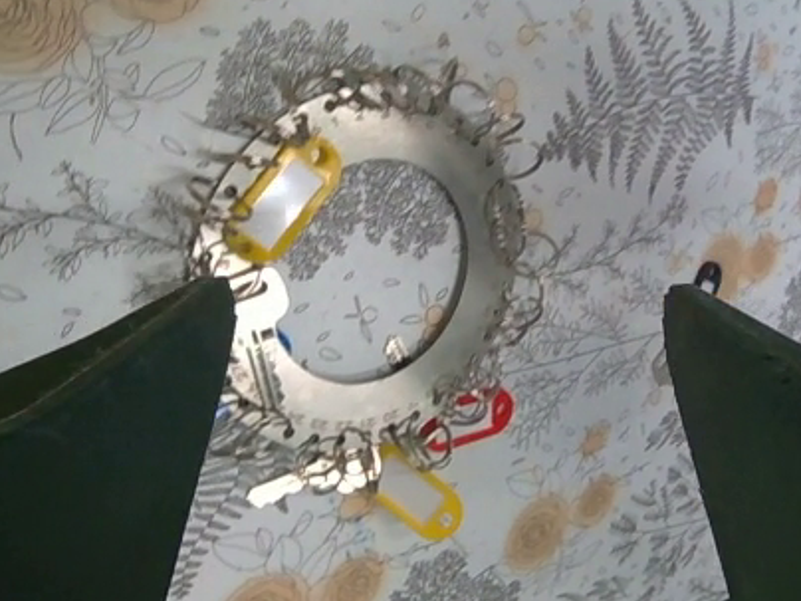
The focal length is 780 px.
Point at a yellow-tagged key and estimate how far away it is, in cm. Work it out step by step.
Location: (272, 215)
Edge pixels: (238, 255), (327, 141)
Size in pixels = sqrt((327 - 238)**2 + (255 - 141)**2) = 145 px
Real size ~ 4.9 cm
Distance = focal length * real size / size in pixels = 780 * 4.9 / 145 = 26.4 cm
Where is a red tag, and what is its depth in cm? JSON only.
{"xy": [496, 419], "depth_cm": 35.1}
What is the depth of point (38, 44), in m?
0.21
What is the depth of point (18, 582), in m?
0.08
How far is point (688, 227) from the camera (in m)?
0.41
